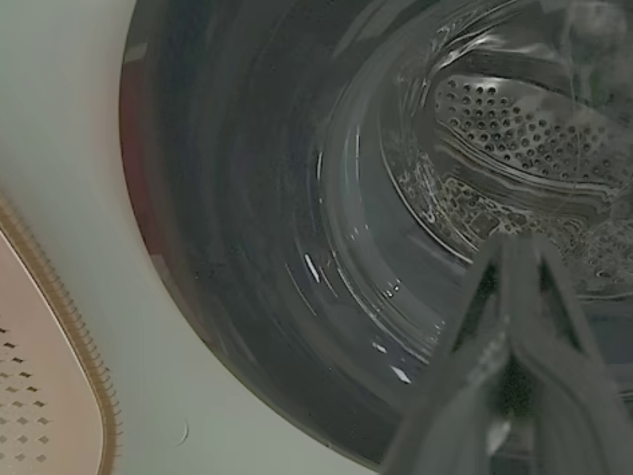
Which is farther out, the spot at pixel [609, 325] or the spot at pixel [153, 442]?
Answer: the spot at pixel [153, 442]
how far the spot at pixel [217, 88] from the spot at pixel [609, 325]
Answer: about 28.8 cm
Tell me how far into the scene the spot at pixel [622, 174] sits, measured from the camera.
Answer: about 36.6 cm
I'd like the distance from the camera to the spot at pixel [364, 67].
Answer: about 36.2 cm
Depth estimate for the spot at pixel [270, 280], please.
Answer: about 42.7 cm
